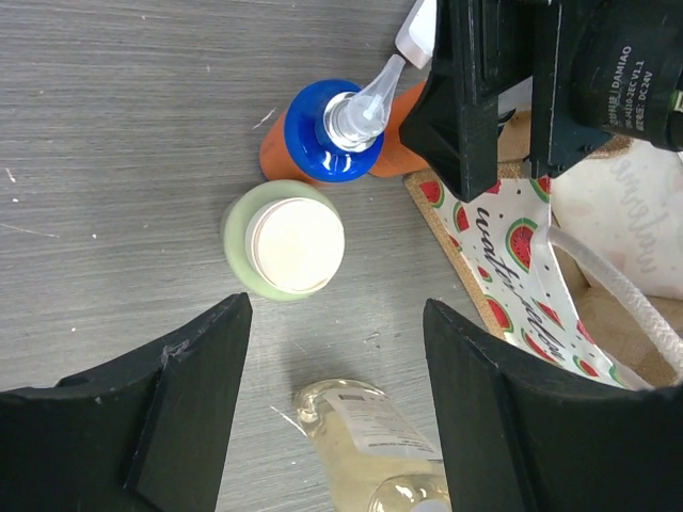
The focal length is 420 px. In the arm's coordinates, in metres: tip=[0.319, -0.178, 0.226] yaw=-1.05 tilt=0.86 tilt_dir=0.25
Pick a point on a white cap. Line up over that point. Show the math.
White cap: at (295, 235)
Where the gripper would land: (301, 285)
Offset right in the image ~ -0.004 m
Offset up in the image ~ 0.024 m
Image right, in the arm's axes = (cos(yaw), sin(yaw)) = (cos(-1.05), sin(-1.05)) = (0.498, -0.867)
Image up, in the arm's axes = (-sin(yaw), cos(yaw)) = (0.867, 0.498)
Move = offset right * image right + offset up * image up = -0.004 * (0.498, -0.867) + 0.024 * (0.867, 0.498) = (0.019, 0.015) m
Target = tip + move = (0.319, -0.178) + (0.019, 0.015) = (0.338, -0.163) m
Distance to move = sqrt(0.019**2 + 0.015**2) = 0.024 m
Already lined up (within 0.02 m)? 0.024 >= 0.02, so no
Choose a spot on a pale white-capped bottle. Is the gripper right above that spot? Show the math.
Pale white-capped bottle: at (382, 468)
Where the gripper would land: (301, 285)
Offset right in the image ~ 0.055 m
Offset up in the image ~ -0.117 m
Image right, in the arm's axes = (cos(yaw), sin(yaw)) = (cos(-1.05), sin(-1.05)) = (0.498, -0.867)
Image up, in the arm's axes = (-sin(yaw), cos(yaw)) = (0.867, 0.498)
Move = offset right * image right + offset up * image up = 0.055 * (0.498, -0.867) + (-0.117) * (0.867, 0.498) = (-0.074, -0.106) m
Target = tip + move = (0.319, -0.178) + (-0.074, -0.106) = (0.245, -0.284) m
Distance to move = sqrt((-0.074)**2 + (-0.106)**2) = 0.129 m
Lined up (within 0.02 m)? 0.129 >= 0.02, so no
